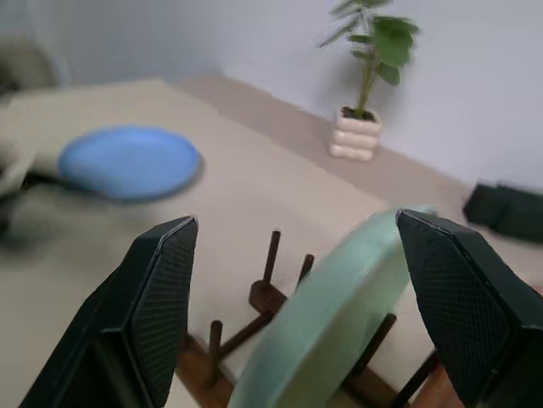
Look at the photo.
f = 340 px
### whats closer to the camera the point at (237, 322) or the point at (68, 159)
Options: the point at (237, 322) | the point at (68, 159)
the point at (237, 322)

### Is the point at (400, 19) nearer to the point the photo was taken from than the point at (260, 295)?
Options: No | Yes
No

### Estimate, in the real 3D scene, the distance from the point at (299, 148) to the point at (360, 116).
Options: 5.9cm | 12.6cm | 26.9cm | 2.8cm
12.6cm

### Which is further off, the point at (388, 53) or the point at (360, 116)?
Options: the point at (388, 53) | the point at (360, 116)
the point at (360, 116)

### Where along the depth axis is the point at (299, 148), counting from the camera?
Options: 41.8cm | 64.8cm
64.8cm

